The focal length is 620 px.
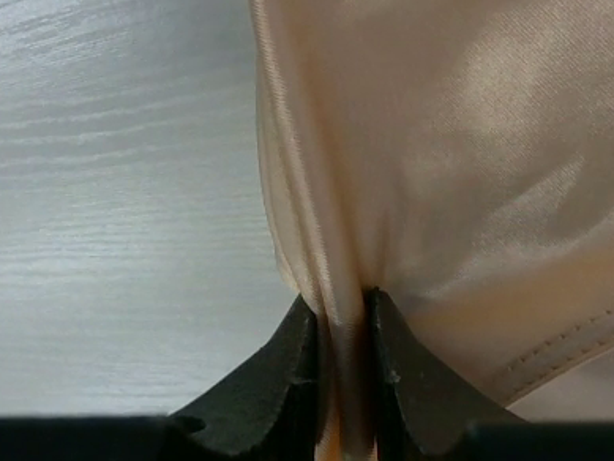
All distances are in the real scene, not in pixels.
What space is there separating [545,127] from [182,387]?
0.128m

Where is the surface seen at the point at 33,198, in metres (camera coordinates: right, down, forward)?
(-0.082, -0.010, 0.192)

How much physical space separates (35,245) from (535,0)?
16.0 cm

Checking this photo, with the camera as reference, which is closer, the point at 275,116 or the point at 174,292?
the point at 275,116

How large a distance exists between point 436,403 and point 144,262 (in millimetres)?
115

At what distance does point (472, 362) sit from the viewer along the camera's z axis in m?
0.140

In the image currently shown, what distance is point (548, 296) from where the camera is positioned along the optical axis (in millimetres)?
128

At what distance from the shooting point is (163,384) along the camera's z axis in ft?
0.629

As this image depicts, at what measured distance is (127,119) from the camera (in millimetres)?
167

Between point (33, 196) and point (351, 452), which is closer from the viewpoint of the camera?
point (351, 452)

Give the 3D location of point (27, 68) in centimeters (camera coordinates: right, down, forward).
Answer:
(-7.8, -4.5, 17.7)

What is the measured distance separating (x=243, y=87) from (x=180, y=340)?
0.253ft

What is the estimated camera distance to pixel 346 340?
136 millimetres

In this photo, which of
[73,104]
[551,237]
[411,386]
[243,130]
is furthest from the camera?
[73,104]

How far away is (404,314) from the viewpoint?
0.144m

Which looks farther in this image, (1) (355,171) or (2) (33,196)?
(2) (33,196)

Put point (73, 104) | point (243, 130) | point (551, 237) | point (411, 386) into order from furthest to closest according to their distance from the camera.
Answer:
1. point (73, 104)
2. point (243, 130)
3. point (551, 237)
4. point (411, 386)

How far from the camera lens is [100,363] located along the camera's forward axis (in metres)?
0.201

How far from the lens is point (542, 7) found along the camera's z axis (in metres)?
0.116

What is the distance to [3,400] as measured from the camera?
229 mm

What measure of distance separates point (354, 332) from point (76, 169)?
9.7 centimetres

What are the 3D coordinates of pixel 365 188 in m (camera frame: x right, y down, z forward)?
(0.013, -0.009, 0.138)
